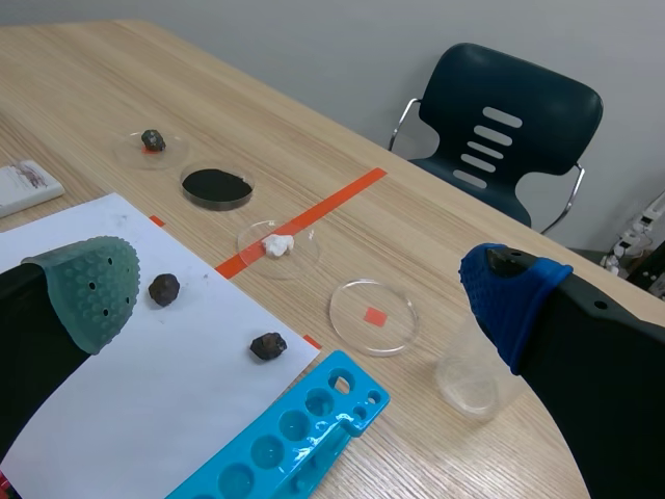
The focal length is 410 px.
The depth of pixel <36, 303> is 80mm.
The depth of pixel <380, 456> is 315mm.
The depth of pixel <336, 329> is 393mm.
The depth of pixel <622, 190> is 1556mm.
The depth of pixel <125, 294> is 104mm.
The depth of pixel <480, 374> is 321mm.
